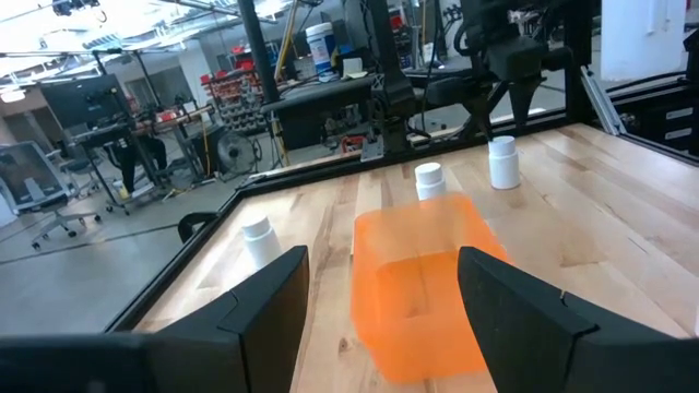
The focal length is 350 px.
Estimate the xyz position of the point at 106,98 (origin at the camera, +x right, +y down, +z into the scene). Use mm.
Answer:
(-2519, -1036, 3583)

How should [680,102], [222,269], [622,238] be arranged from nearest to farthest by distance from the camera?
[622,238]
[222,269]
[680,102]

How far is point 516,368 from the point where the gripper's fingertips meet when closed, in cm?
4.6

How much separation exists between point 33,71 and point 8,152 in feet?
3.37

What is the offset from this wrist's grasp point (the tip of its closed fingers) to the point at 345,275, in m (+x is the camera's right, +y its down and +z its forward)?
(-0.019, 0.075, 0.330)

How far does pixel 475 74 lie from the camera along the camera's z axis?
477 mm

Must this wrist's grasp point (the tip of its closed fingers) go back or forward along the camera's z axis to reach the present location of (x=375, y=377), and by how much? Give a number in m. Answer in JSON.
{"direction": "forward", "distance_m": 0.187}

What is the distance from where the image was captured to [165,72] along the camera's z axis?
13.381 ft

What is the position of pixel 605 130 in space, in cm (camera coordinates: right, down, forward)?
(46.1, -12.7, 63.7)

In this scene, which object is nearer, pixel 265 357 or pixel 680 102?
pixel 265 357

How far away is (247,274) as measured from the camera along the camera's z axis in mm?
500

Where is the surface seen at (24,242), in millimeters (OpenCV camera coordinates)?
(-3365, 442, 3590)

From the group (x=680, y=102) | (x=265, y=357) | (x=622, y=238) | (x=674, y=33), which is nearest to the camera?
(x=265, y=357)

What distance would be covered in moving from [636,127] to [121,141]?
4230 millimetres

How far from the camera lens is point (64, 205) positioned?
381.6cm

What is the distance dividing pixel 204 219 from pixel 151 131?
3.54 metres

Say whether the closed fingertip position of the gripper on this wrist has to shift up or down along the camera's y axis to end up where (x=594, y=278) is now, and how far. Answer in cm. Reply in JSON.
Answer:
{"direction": "down", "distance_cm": 5.6}

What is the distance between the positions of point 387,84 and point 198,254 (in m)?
0.45

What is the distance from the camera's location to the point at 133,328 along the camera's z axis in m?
0.44

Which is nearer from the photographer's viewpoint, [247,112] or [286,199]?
[286,199]

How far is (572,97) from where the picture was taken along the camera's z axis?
27.50 inches

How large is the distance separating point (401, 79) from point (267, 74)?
53.9 cm

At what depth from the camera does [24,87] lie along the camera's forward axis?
3.83 metres

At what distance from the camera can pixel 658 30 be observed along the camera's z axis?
2.70 meters

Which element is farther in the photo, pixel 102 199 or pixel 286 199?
pixel 102 199

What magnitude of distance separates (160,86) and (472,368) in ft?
15.47

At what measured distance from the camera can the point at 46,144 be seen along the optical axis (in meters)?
3.87
